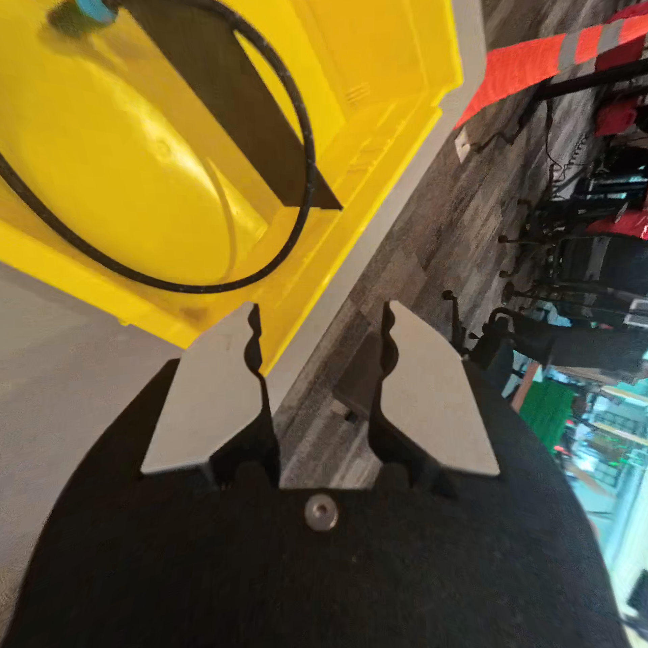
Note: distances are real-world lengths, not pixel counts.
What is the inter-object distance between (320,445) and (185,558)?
156.2 centimetres

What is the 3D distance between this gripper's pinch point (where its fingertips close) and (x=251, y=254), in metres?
0.134

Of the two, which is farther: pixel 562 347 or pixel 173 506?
pixel 562 347

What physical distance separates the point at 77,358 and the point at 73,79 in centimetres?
16.9

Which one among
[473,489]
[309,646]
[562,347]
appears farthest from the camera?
[562,347]

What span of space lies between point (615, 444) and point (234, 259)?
6.731 m

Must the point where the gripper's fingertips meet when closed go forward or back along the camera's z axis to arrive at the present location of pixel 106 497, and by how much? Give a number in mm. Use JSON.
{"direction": "back", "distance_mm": 89}

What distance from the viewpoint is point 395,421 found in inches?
2.74

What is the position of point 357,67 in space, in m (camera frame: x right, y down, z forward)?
(0.030, -0.226, 0.240)

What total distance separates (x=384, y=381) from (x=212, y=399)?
5.0cm

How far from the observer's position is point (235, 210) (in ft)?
0.756

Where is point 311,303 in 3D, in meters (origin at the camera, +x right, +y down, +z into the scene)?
(-0.009, -0.014, 0.188)

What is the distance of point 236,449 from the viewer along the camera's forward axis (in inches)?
2.59

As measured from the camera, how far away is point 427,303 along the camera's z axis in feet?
5.986

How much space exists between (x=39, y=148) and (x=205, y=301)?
128 millimetres

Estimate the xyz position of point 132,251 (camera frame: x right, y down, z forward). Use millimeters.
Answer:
(-136, -51, 193)

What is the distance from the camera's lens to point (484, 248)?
2167mm

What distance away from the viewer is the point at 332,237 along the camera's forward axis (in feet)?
0.665

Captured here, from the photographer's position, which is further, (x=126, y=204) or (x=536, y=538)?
(x=126, y=204)

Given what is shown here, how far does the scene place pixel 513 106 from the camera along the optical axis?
1.844 metres

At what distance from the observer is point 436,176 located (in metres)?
1.505

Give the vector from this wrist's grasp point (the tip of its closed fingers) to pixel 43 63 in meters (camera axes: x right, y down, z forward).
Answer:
(-0.149, -0.129, 0.002)

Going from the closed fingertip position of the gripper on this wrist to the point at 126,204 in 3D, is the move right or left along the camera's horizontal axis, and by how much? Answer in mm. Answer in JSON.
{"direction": "left", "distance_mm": 133}

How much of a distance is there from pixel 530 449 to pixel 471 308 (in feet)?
8.430

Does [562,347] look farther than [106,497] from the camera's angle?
Yes

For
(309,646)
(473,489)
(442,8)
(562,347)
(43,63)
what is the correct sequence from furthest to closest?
(562,347)
(442,8)
(43,63)
(473,489)
(309,646)

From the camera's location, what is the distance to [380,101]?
255 millimetres
